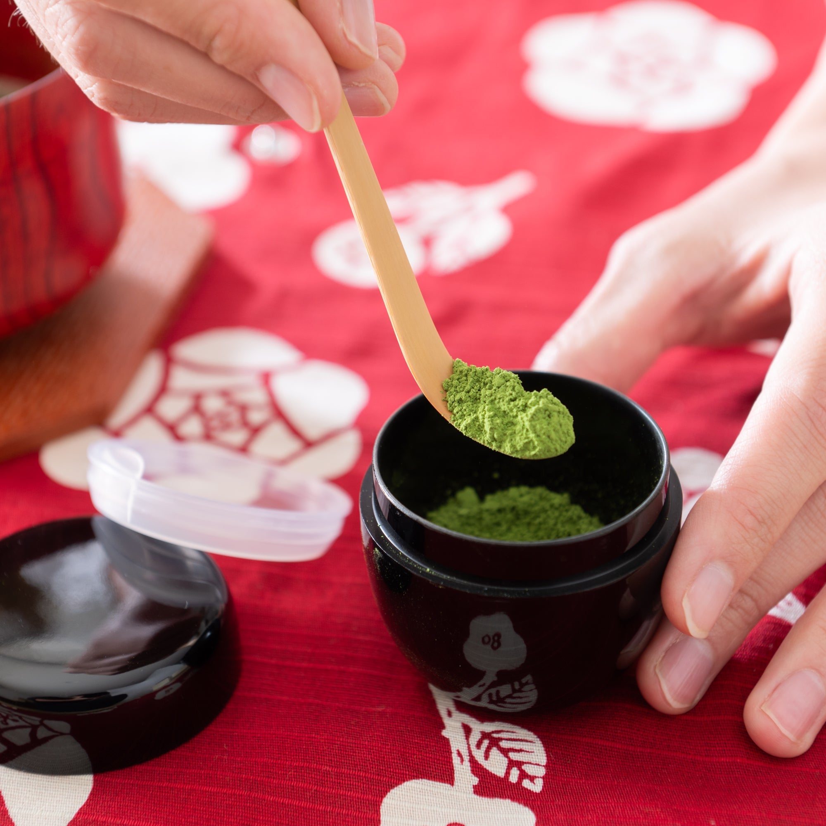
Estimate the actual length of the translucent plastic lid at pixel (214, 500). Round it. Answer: 2 inches
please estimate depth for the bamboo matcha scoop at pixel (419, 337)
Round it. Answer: 11 inches
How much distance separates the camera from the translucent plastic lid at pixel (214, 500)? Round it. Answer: 11 inches
